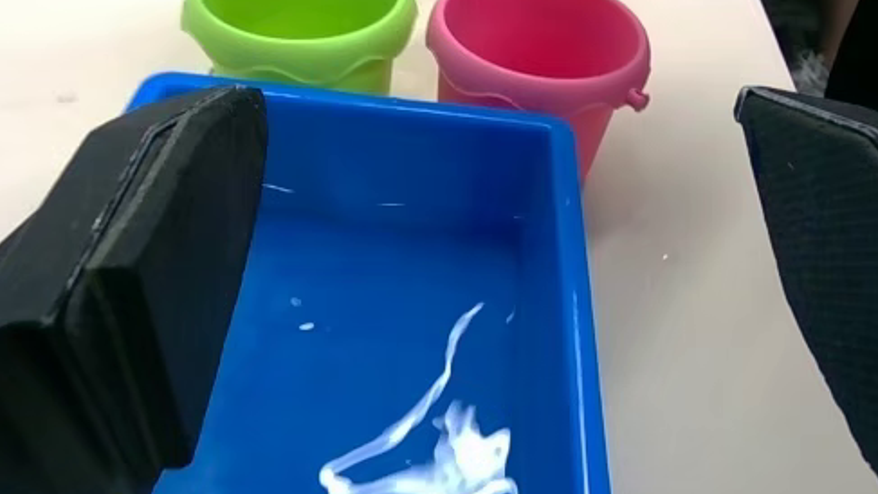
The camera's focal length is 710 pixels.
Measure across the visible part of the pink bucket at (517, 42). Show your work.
Real span ~ 10.9 cm
Endpoints: (439, 0), (638, 109)
Span in the image = sqrt((638 - 439)**2 + (109 - 0)**2) = 227 px
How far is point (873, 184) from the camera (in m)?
0.070
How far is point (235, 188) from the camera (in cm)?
8.5
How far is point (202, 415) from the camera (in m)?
0.075
